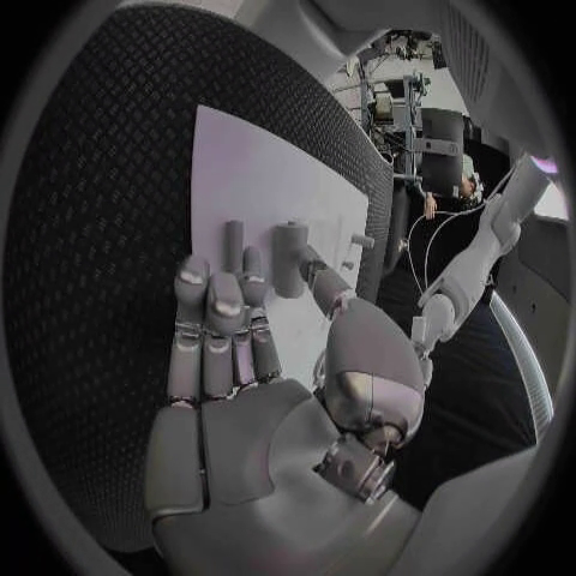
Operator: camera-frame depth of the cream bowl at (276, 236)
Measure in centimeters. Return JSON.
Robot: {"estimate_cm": null}
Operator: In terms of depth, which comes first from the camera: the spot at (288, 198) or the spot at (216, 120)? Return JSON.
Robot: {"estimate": "spot at (216, 120)"}
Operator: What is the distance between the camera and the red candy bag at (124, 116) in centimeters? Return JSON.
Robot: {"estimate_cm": null}
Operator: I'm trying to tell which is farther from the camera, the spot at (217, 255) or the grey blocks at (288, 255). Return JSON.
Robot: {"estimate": "grey blocks at (288, 255)"}
